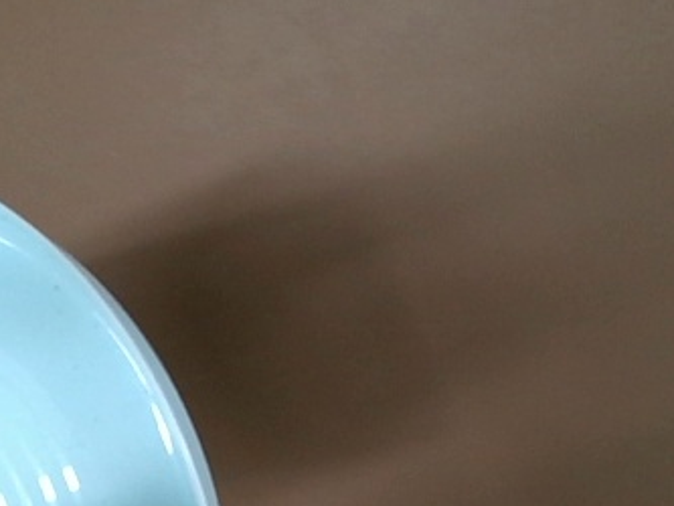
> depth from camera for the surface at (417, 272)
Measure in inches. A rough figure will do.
Roughly 20 in from the viewpoint.
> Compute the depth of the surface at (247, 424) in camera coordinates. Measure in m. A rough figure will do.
About 0.53 m from the camera.
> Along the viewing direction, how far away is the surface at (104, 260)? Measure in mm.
512 mm.
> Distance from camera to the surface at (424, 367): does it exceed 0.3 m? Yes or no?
yes
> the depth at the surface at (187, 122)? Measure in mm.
Estimated at 494 mm.
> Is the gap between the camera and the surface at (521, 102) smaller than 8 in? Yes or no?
no
